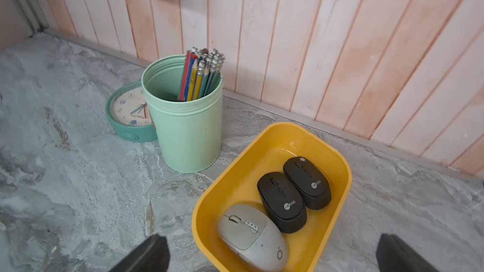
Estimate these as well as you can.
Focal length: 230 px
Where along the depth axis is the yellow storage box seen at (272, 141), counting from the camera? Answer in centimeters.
43.5cm
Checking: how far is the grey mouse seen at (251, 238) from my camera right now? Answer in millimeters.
306mm
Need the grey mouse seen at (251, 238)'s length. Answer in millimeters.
109mm
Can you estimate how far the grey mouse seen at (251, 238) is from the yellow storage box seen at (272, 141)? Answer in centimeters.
17.1cm
